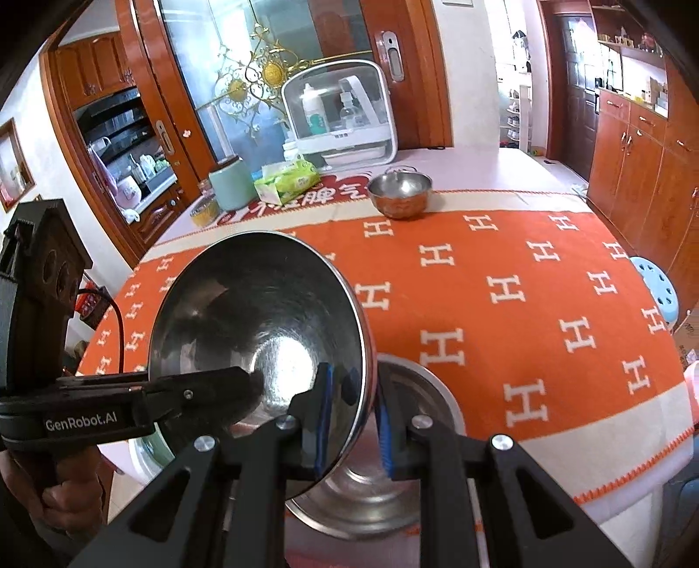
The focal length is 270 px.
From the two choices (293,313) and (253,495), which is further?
(293,313)

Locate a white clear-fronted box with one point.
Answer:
(341, 118)

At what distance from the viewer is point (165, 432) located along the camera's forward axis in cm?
10.3

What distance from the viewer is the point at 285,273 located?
0.466 ft

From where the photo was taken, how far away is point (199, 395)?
112 millimetres

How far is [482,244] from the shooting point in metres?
0.354

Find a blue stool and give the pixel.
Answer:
(660, 289)

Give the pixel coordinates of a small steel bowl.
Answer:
(400, 192)

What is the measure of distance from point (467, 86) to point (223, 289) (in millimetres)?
808

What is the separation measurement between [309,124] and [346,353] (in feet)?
2.171

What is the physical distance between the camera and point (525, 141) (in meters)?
2.215

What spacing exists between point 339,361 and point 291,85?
68.3cm

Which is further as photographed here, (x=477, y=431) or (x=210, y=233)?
(x=210, y=233)

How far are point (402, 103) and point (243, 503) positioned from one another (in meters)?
0.839

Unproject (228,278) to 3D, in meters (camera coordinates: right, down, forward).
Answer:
(-0.070, -0.013, 0.141)

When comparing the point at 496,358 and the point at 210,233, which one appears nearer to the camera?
the point at 496,358

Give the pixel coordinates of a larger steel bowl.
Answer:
(371,503)

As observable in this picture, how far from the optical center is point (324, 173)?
2.155 feet

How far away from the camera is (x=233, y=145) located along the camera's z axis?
2.466 feet

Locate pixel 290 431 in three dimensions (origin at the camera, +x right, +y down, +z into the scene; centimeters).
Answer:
(-1.8, 4.0, 7.3)

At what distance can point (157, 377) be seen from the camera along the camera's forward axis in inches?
4.89
